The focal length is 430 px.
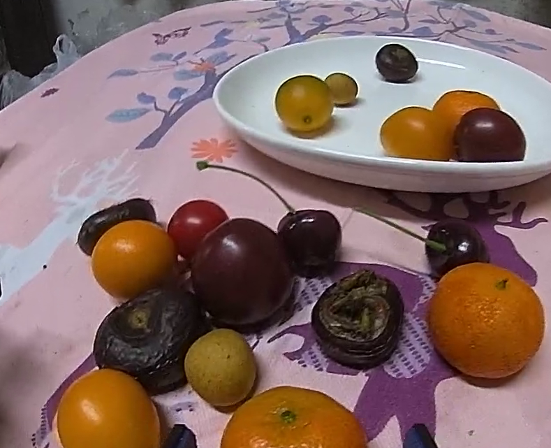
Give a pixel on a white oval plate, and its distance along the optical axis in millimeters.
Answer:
[542, 126], 261 millimeters

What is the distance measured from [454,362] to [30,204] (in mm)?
292

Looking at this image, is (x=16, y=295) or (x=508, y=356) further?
(x=16, y=295)

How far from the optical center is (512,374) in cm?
13.5

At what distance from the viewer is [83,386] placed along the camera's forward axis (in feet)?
0.400

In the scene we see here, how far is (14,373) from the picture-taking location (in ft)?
0.544

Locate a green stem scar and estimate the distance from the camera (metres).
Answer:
[288,417], 0.106 metres

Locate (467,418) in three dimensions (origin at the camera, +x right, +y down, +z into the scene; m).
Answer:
(0.066, 0.064, 0.126)

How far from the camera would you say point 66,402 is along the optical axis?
0.120 meters

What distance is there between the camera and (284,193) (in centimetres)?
23.8

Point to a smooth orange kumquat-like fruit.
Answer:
[134,257]

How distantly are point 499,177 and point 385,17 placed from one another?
0.437 metres

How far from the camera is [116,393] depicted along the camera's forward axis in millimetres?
120

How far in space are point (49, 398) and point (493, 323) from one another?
17.5cm

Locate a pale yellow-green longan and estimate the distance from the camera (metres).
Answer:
[221, 367], 0.134 metres

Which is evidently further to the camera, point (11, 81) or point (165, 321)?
point (11, 81)

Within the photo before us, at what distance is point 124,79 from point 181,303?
1.287 ft

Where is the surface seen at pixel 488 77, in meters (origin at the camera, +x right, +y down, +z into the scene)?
(0.178, -0.136, 0.327)

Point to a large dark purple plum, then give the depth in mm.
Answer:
(240, 270), 155 mm

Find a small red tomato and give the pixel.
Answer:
(196, 227)

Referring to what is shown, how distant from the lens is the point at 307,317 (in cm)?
17.1

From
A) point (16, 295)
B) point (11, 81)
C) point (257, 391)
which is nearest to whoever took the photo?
point (257, 391)

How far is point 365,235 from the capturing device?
0.667 ft
